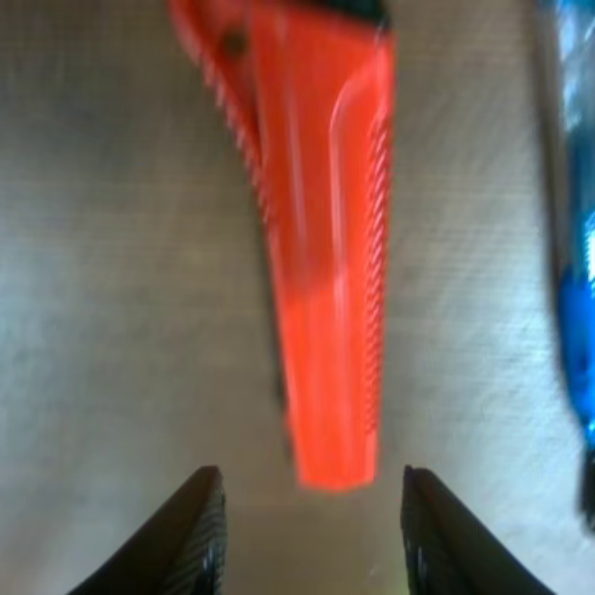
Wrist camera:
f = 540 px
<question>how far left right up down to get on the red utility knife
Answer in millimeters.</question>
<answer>Jog 4 mm to the left and 70 mm up.</answer>
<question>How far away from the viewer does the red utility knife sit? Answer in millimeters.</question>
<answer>Maybe 91 mm.</answer>
